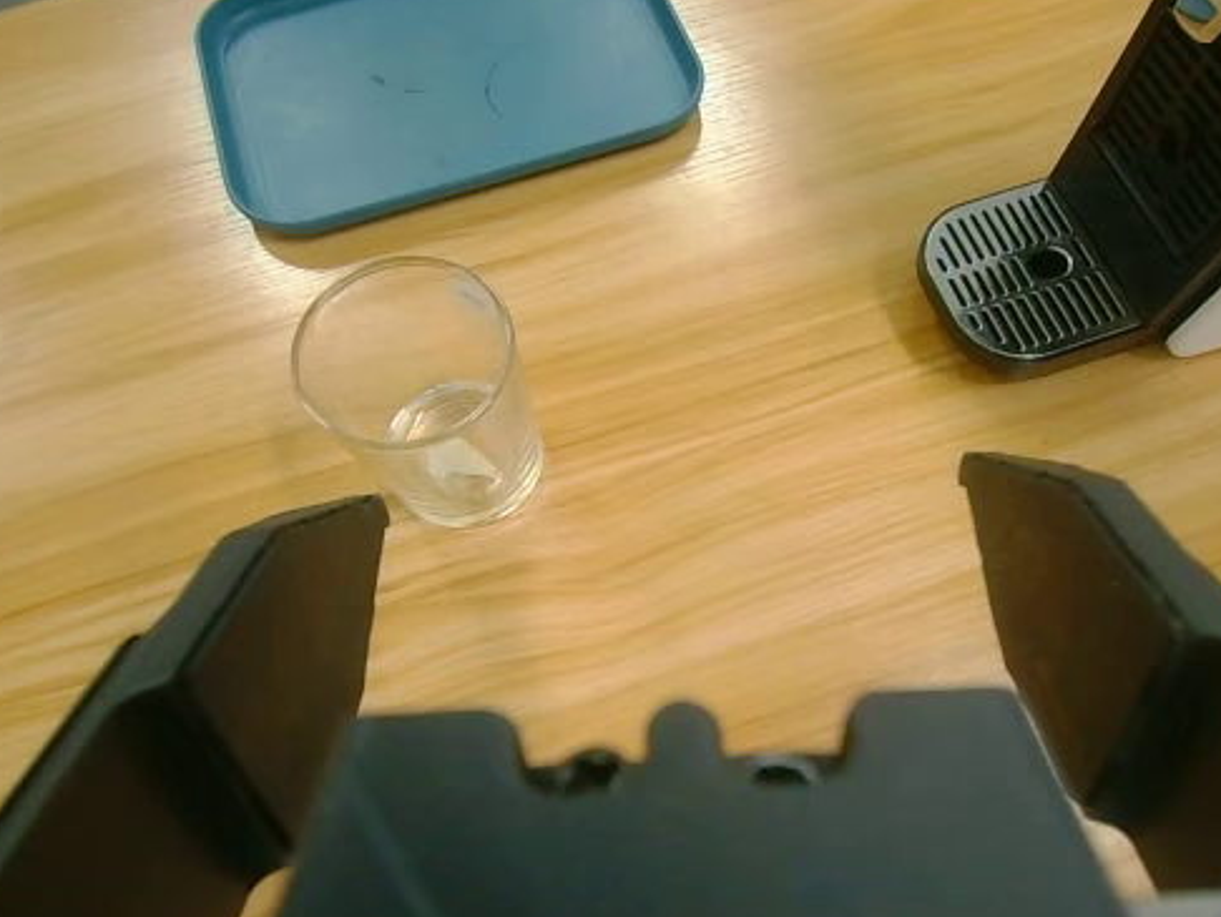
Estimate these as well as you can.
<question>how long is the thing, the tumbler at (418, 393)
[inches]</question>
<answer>4.0 inches</answer>
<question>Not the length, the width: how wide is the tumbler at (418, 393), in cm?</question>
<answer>7.0 centimetres</answer>
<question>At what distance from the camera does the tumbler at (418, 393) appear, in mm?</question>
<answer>315 millimetres</answer>
